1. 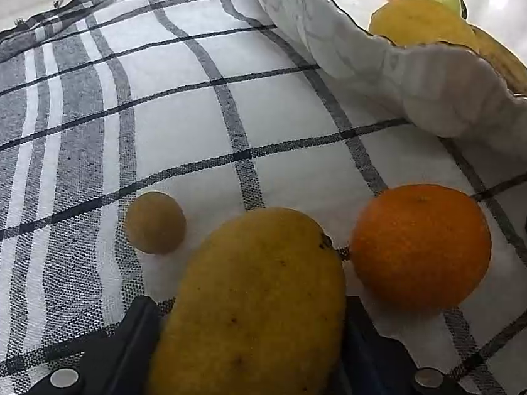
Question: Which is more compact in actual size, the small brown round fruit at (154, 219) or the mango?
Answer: The small brown round fruit.

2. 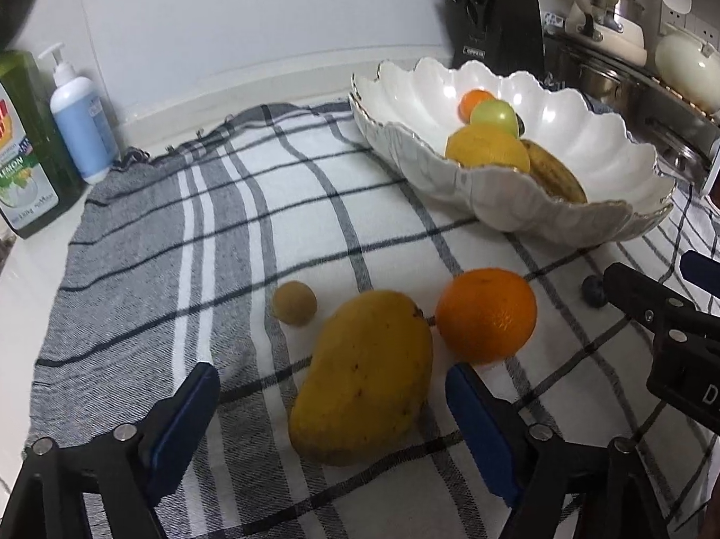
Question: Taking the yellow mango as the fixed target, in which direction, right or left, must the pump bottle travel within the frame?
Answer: Right.

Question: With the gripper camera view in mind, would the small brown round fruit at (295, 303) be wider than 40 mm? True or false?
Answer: False.

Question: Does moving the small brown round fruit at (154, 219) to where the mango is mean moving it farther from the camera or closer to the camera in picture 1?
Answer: Closer.

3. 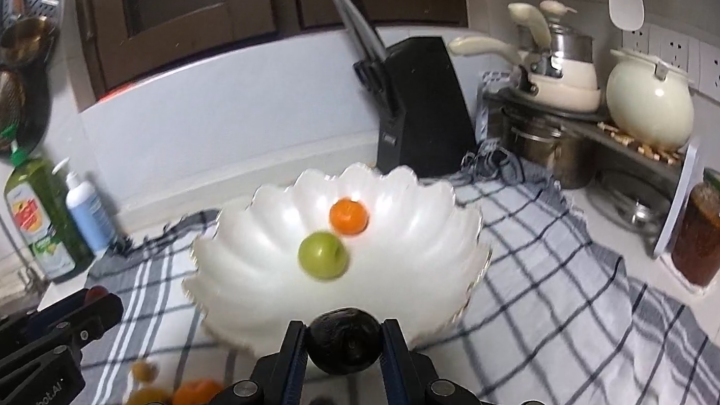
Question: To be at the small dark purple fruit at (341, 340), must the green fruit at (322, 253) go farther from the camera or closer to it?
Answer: Closer.

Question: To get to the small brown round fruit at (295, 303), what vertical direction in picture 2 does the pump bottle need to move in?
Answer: Down.

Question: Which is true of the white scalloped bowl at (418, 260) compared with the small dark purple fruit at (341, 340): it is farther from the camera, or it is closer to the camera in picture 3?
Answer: Farther.

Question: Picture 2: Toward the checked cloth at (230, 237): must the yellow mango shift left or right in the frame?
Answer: Left.

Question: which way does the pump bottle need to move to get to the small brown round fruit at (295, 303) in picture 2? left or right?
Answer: Right.

